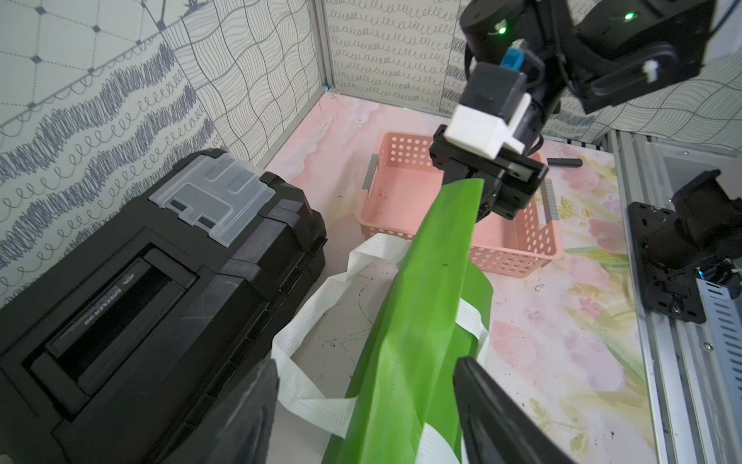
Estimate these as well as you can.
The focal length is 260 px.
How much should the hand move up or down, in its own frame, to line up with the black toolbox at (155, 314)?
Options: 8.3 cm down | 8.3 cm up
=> 8.3 cm down
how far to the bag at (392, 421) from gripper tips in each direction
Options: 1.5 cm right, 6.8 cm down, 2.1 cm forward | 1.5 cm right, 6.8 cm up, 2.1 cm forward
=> 1.5 cm right, 6.8 cm down, 2.1 cm forward
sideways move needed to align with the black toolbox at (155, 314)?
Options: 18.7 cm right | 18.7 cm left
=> 18.7 cm left
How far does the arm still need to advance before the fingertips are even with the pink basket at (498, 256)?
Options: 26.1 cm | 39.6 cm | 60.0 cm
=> 26.1 cm
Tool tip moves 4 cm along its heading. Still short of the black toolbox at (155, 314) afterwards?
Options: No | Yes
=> Yes
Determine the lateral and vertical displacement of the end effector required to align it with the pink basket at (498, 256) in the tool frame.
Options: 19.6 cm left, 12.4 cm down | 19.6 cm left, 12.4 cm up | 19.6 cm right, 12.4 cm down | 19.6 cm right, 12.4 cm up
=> 19.6 cm right, 12.4 cm down
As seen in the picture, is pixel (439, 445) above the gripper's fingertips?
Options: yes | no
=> no
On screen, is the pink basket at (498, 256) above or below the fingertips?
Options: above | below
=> above
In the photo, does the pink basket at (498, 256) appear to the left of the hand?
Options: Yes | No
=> No
